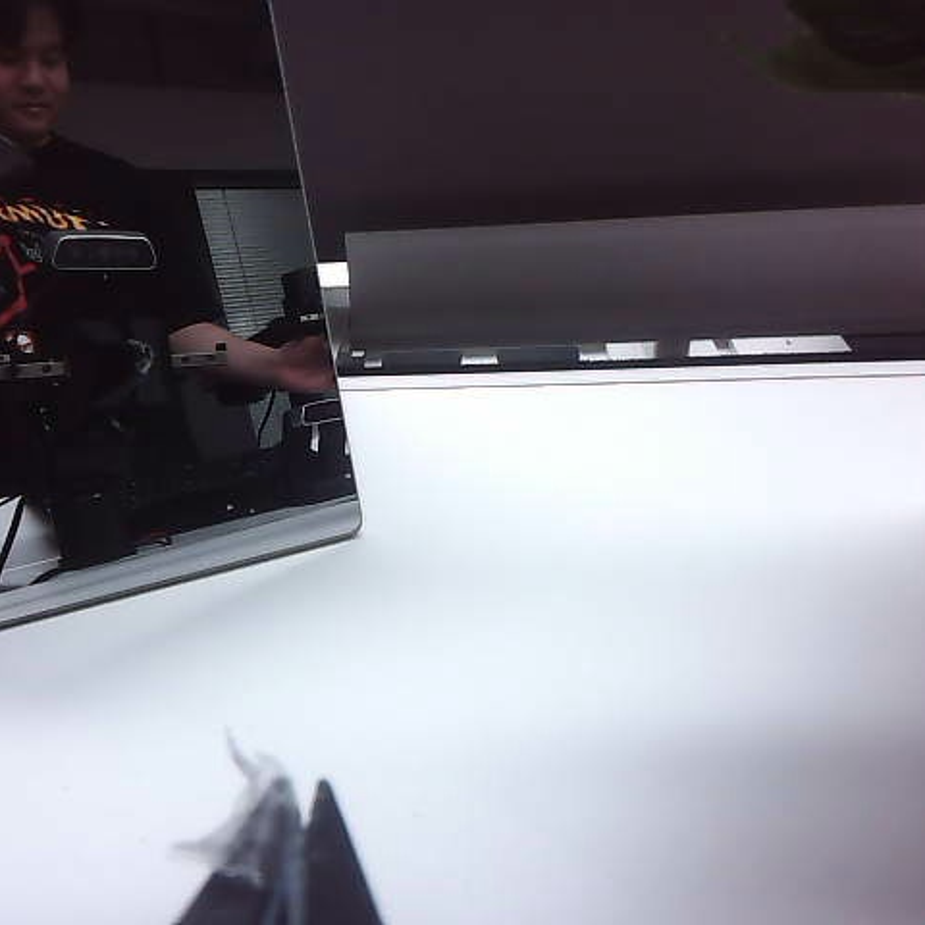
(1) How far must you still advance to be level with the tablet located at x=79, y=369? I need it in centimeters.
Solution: 22.9 centimeters
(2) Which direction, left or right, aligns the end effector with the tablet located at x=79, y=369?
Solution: left
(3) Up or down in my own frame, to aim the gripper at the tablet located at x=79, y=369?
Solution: down
